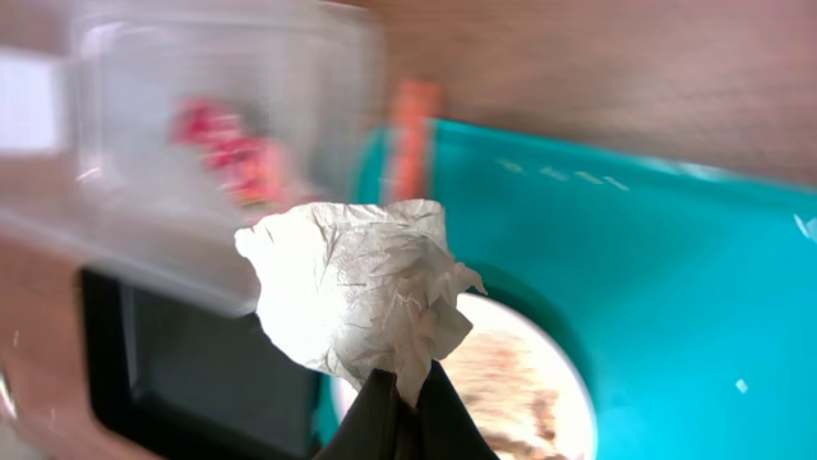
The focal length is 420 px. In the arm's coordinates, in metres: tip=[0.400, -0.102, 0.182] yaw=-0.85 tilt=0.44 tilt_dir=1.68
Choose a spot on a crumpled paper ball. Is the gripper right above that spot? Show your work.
Crumpled paper ball: at (358, 294)
Where the gripper would land: (512, 229)
Offset right in the image ≈ -0.010 m
Offset up in the image ≈ 0.021 m, after correcting for the viewing angle (in raw pixels, the point is below the landing spot)
Image right, in the arm's axes = (cos(yaw), sin(yaw)) = (cos(-0.85), sin(-0.85)) = (0.660, -0.751)
Image up, in the arm's axes = (-sin(yaw), cos(yaw)) = (0.751, 0.660)
Move = offset right × image right + offset up × image up = -0.010 × (0.660, -0.751) + 0.021 × (0.751, 0.660) = (0.009, 0.021) m
New position = tip + move = (0.400, -0.102) + (0.009, 0.021) = (0.409, -0.081) m
Length of the move = √(0.009² + 0.021²) = 0.023 m
Lined up (within 0.02 m)? 0.023 ≥ 0.02, so no
